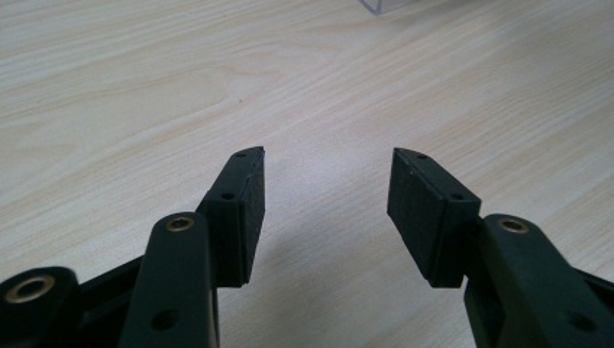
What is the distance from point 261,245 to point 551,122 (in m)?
0.157

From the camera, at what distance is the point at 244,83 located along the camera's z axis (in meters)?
0.169

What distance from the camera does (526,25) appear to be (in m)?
0.199

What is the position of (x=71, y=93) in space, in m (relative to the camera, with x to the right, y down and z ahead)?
(-0.124, -0.042, 0.164)

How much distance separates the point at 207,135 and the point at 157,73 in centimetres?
5.5

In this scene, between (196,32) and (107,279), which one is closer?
(107,279)

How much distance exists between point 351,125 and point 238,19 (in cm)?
10.6

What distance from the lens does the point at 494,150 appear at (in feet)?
0.493

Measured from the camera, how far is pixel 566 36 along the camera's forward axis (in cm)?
19.4

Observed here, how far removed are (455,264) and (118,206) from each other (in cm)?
13.0

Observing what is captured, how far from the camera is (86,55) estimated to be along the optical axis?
179 mm

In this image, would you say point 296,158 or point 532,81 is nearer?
point 296,158

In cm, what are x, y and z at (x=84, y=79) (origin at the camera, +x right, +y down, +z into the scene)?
(-12.1, -5.2, 17.0)

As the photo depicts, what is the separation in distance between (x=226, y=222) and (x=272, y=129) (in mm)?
83

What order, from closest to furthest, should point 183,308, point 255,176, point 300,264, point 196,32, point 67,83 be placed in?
point 183,308, point 255,176, point 300,264, point 67,83, point 196,32

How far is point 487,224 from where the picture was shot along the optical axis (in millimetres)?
72

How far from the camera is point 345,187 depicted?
138 mm

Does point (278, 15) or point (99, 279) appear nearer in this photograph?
point (99, 279)

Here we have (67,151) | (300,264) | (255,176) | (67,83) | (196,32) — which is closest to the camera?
(255,176)

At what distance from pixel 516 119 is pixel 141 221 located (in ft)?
0.605

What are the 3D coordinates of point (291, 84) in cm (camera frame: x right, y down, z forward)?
(-0.8, -4.8, 17.0)

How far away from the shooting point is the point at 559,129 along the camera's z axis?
157mm

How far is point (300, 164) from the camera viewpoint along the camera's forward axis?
14.4cm
